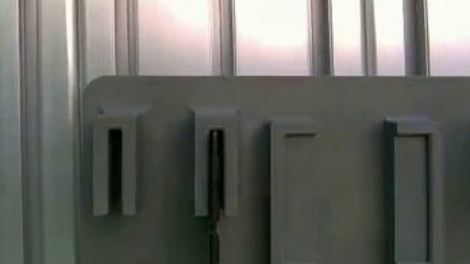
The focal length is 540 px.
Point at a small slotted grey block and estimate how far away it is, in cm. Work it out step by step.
Location: (413, 140)
Opposite edges: (388, 198), (442, 197)
Span in the image = √((442 − 388)² + (198 − 197)²) = 54 px
True span ≈ 1.9 cm
Distance from the camera = focal length × true span ÷ span in the image = 540 × 1.9 ÷ 54 = 19.0 cm
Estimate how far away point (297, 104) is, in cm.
21.2
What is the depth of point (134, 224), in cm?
21.2
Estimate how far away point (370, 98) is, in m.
0.212
